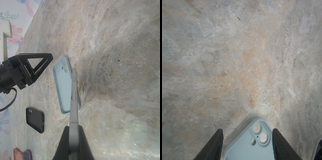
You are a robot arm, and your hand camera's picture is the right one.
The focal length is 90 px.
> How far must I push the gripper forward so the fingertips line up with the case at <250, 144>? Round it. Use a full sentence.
The approach-axis offset between the TCP and the case at <250, 144> is 2 centimeters.
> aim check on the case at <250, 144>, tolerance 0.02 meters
no
